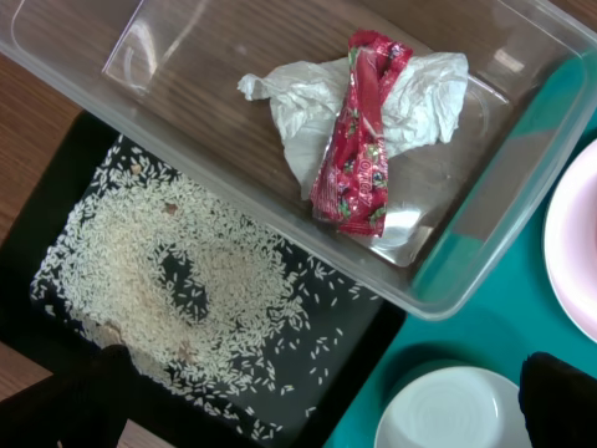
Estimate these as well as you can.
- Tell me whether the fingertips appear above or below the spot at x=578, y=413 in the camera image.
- Above
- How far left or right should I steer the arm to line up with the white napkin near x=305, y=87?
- Left 16mm
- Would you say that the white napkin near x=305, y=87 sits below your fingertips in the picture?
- No
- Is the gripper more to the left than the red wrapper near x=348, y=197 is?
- Yes
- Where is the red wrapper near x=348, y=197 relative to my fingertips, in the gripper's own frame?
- Right 13mm / down 30mm / forward 180mm
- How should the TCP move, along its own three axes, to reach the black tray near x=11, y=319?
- Left 249mm / down 132mm / forward 177mm
